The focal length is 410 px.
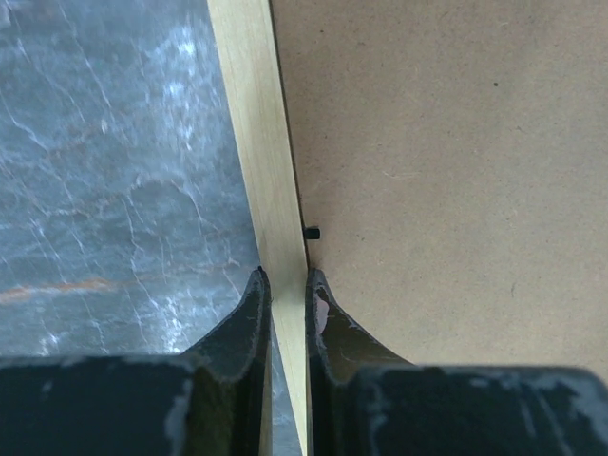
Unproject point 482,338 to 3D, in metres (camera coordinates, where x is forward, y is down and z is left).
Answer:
(0.173, 0.047, -0.075)

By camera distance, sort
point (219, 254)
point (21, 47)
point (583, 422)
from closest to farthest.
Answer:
point (583, 422), point (21, 47), point (219, 254)

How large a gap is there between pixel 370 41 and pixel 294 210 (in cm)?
5.5

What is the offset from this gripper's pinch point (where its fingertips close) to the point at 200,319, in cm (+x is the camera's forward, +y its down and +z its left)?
(2.0, 1.9, 3.8)

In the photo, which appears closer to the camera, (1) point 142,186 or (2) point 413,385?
(2) point 413,385

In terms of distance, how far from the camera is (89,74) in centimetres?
12.3

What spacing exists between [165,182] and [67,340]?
9.0 centimetres

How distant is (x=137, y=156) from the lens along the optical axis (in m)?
0.135

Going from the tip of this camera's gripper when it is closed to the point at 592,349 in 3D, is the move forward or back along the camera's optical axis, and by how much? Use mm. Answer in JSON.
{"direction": "forward", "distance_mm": 29}

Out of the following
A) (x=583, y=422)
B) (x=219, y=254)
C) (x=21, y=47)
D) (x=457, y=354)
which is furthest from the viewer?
(x=457, y=354)

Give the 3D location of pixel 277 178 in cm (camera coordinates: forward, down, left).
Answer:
(12.8, -1.6, 0.8)

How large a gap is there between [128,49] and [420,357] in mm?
160

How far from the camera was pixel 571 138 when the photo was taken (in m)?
0.132

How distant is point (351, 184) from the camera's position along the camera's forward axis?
0.139 metres

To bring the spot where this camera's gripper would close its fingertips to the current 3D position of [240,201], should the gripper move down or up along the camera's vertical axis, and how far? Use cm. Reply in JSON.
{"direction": "up", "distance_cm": 2.8}

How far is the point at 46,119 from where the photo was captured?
0.128 meters

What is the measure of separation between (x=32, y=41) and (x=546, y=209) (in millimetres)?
173

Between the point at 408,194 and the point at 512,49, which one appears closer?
the point at 512,49

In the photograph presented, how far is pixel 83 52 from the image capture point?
0.120 meters

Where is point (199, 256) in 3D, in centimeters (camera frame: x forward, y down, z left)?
(15.5, 1.1, 4.0)

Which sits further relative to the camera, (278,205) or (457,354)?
(457,354)

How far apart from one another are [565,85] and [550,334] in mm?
104

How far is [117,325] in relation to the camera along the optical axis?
0.170 metres

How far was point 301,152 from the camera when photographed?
13.2 centimetres

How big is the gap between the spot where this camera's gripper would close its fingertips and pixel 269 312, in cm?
4.8

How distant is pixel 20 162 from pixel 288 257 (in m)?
0.096

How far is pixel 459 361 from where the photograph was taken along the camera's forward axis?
0.179 m
